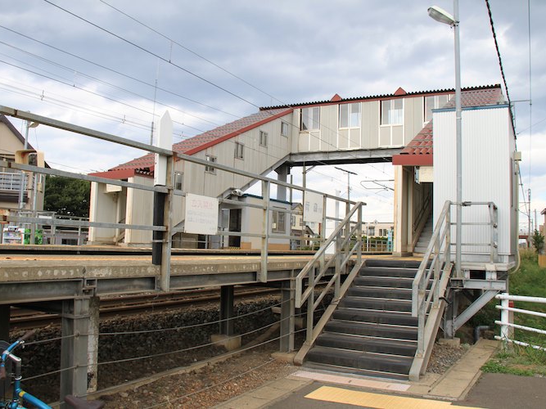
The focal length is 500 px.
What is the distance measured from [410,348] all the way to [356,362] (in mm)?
789

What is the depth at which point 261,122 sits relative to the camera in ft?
85.9

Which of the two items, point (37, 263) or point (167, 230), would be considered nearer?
point (37, 263)

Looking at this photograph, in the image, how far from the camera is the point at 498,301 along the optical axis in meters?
15.3

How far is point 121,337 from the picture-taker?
849 centimetres

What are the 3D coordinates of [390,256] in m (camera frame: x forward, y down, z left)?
(14.47, 1.50, -3.40)

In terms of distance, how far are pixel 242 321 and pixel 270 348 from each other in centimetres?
211

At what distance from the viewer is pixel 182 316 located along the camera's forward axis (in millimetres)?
10480

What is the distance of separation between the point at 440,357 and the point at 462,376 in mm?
1512

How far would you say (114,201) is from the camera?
20475mm

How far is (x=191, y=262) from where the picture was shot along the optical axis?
5.83 metres

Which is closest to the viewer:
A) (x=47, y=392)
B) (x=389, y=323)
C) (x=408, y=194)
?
(x=47, y=392)

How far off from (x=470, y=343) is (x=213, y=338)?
19.1 ft

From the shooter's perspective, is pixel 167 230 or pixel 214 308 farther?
pixel 214 308

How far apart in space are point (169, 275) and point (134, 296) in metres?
6.57

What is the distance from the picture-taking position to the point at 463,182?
11.1 m

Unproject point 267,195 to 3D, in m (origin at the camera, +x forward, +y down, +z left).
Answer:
(7.07, -0.13, 0.08)

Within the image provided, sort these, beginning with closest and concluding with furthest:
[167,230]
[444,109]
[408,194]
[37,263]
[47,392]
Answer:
1. [37,263]
2. [167,230]
3. [47,392]
4. [444,109]
5. [408,194]

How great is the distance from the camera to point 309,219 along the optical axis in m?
8.75

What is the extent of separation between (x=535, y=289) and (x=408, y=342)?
53.0ft

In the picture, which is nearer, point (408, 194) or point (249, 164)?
point (408, 194)

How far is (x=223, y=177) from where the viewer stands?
78.8ft

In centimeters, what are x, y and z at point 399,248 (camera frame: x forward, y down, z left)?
(1379, 120, -346)
